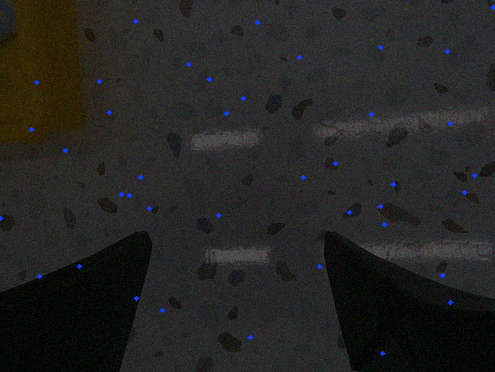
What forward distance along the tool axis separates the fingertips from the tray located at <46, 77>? approximately 0.12 metres
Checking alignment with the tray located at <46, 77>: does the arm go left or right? left
